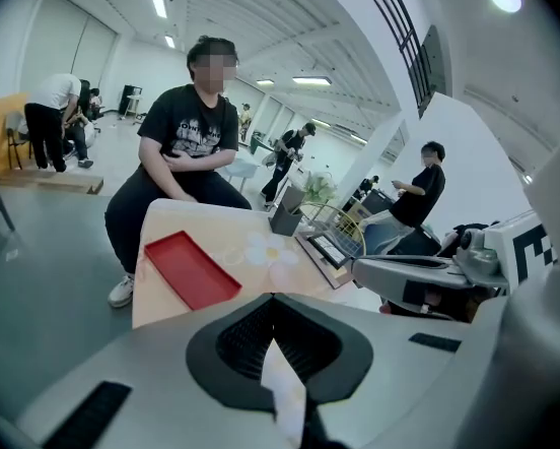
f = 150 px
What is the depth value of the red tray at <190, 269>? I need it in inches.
11.0 inches
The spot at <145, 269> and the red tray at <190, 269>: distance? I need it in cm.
8.8 centimeters
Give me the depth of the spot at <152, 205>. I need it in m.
0.342 meters
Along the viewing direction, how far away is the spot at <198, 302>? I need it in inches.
9.4 inches
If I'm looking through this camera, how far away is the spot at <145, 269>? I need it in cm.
22.4 centimeters
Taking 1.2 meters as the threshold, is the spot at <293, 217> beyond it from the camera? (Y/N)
N
